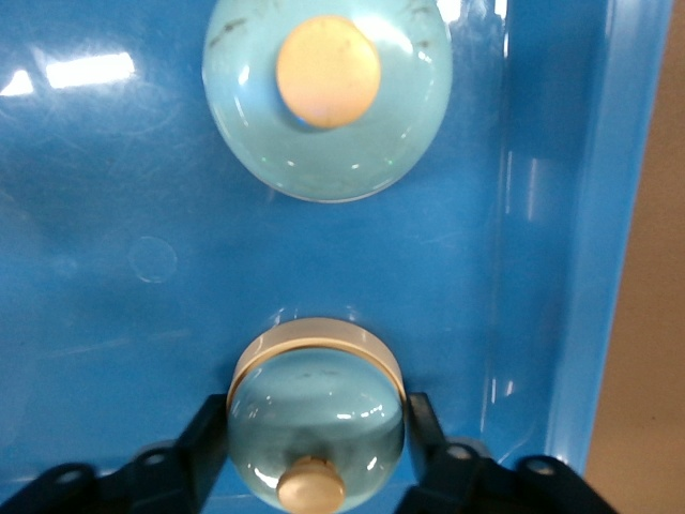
the loose bell at (326,102) camera depth - 0.079 meters
depth of the spot at pixel (652,343) - 0.155 meters
depth reading for the spot at pixel (107,44) - 0.113 meters
